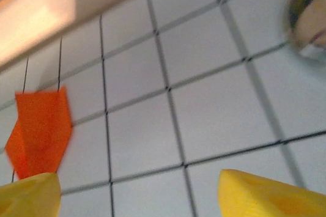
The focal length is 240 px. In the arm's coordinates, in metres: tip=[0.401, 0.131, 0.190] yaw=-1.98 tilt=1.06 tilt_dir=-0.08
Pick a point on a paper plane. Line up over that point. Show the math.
Paper plane: pixel (41, 133)
Going straight down, the gripper lands at: (233, 209)
Offset right in the picture: about -0.264 m
Offset up in the picture: about 0.120 m
Picture right, in the arm's axes = (cos(yaw), sin(yaw)) = (cos(-1.98), sin(-1.98)) = (-0.398, -0.917)
Picture up, in the arm's axes = (-sin(yaw), cos(yaw)) = (0.917, -0.398)
Move = offset right * picture right + offset up * picture up = -0.264 * (-0.398, -0.917) + 0.120 * (0.917, -0.398) = (0.215, 0.194) m
New position = tip + move = (0.401, 0.131) + (0.215, 0.194) = (0.616, 0.325) m
Distance to move = sqrt(0.215^2 + 0.194^2) = 0.290 m
Lined up already (within 0.02 m)? 0.290 >= 0.02, so no
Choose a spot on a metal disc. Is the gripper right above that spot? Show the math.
Metal disc: pixel (309, 19)
Going straight down, the gripper lands at: (233, 209)
Offset right in the picture: about 0.114 m
Offset up in the picture: about 0.168 m
Picture right, in the arm's axes = (cos(yaw), sin(yaw)) = (cos(-1.98), sin(-1.98)) = (-0.398, -0.917)
Picture up, in the arm's axes = (-sin(yaw), cos(yaw)) = (0.917, -0.398)
Move = offset right * picture right + offset up * picture up = 0.114 * (-0.398, -0.917) + 0.168 * (0.917, -0.398) = (0.109, -0.171) m
New position = tip + move = (0.401, 0.131) + (0.109, -0.171) = (0.510, -0.040) m
Distance to move = sqrt(0.109^2 + (-0.171)^2) = 0.203 m
Lined up (within 0.02 m)? 0.203 >= 0.02, so no
